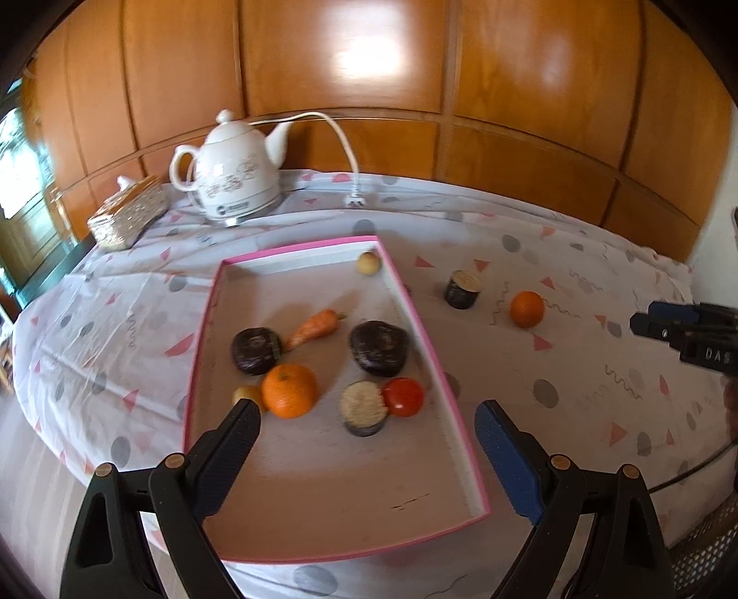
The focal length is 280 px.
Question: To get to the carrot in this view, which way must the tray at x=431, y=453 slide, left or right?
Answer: left

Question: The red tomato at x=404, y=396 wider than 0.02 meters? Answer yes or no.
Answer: yes

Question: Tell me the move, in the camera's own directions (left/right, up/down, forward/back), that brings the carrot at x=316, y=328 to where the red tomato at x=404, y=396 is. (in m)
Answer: right by 0.069, down by 0.046 and back by 0.051

